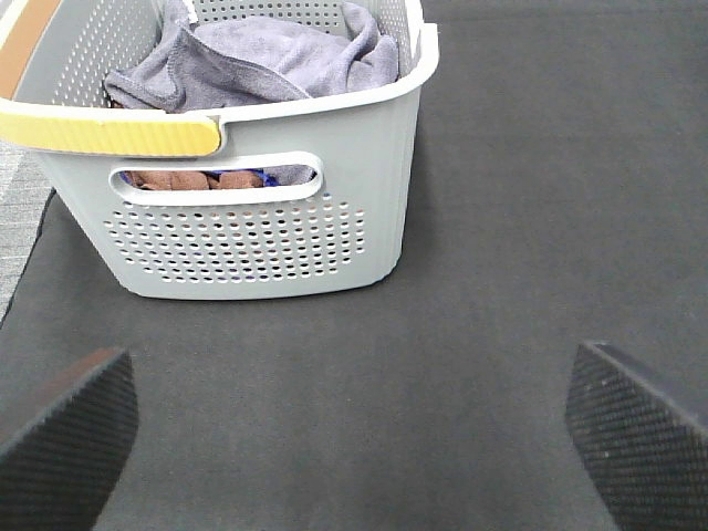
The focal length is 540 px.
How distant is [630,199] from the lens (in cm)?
49.3

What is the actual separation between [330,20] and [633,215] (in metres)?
0.373

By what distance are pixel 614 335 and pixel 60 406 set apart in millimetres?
397

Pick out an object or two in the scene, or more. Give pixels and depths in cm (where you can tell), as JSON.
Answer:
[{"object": "yellow handle strip", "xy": [111, 132], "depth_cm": 27.8}, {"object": "basket", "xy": [253, 238], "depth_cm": 36.2}, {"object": "towel", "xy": [266, 55]}, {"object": "brown cloth", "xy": [183, 180], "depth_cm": 43.8}]

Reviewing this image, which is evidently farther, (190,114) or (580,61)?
(580,61)

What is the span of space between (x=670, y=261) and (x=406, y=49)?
0.896ft

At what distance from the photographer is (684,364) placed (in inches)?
15.28

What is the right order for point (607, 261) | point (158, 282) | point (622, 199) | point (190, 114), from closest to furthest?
1. point (190, 114)
2. point (158, 282)
3. point (607, 261)
4. point (622, 199)

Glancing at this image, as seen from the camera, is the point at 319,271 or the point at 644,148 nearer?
the point at 319,271

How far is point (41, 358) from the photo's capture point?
404 mm

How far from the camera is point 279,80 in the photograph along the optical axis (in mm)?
434

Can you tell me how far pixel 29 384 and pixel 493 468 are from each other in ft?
1.062

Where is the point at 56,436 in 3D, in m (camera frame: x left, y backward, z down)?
(0.048, -0.090, 0.032)

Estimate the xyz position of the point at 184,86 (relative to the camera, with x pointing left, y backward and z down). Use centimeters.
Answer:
(14.0, -45.9, -12.9)

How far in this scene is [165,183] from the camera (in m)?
0.436

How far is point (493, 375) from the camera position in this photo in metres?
0.387

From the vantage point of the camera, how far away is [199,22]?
1.993 ft

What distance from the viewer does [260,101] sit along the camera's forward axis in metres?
0.455
